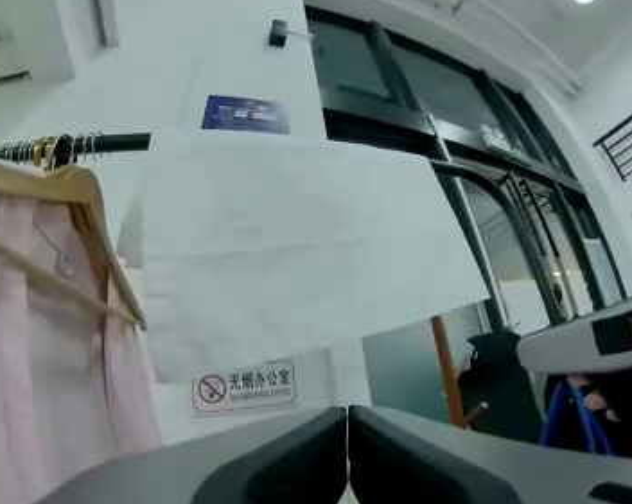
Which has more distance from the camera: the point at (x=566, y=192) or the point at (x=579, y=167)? point at (x=579, y=167)
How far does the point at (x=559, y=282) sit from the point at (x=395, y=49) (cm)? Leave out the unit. 298
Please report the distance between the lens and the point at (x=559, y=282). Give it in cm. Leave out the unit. 152
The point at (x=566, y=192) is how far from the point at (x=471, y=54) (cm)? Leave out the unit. 205
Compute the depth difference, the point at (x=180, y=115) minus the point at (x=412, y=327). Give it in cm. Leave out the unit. -26
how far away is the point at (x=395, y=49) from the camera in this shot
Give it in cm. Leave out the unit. 271
